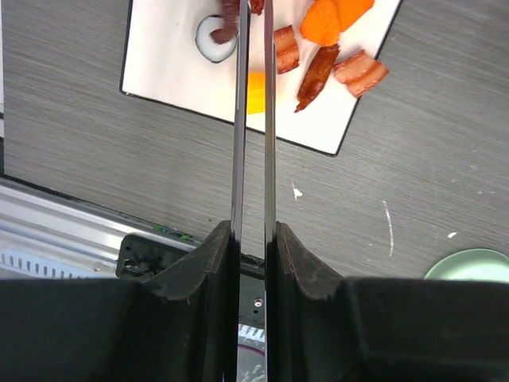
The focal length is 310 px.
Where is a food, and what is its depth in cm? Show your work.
Pixel: (323, 51)
Edges: (305, 73), (325, 82)
Size in the image = sqrt((325 - 305)^2 + (82 - 73)^2) = 22 px
True size ≈ 1.9 cm
Distance = focal length * true size / size in the image = 310 * 1.9 / 22 = 26.8 cm
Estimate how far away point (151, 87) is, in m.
0.28
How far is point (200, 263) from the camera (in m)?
0.09
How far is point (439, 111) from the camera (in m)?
0.30
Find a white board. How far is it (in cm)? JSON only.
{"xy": [175, 72], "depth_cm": 27.8}
